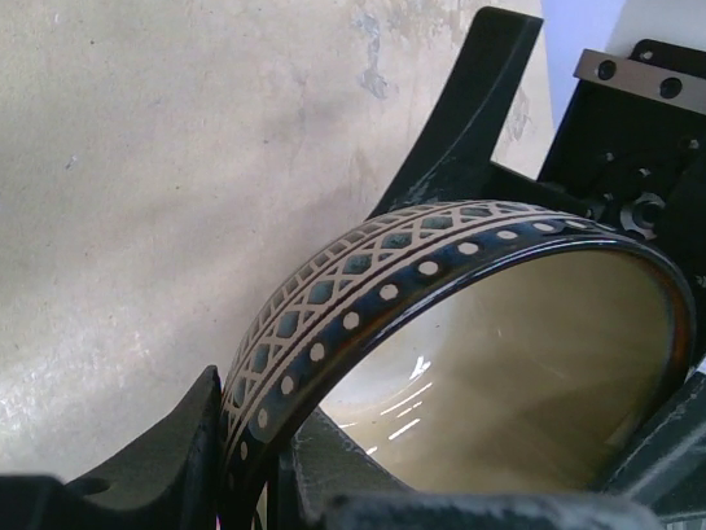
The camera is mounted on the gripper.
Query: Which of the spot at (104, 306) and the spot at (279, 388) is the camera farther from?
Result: the spot at (104, 306)
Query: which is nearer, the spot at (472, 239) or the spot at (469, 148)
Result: the spot at (472, 239)
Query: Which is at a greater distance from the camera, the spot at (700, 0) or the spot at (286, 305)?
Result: the spot at (700, 0)
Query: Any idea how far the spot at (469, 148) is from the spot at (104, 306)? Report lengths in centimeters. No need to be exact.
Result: 17 centimetres
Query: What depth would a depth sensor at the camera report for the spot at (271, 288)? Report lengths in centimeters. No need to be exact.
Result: 32 centimetres
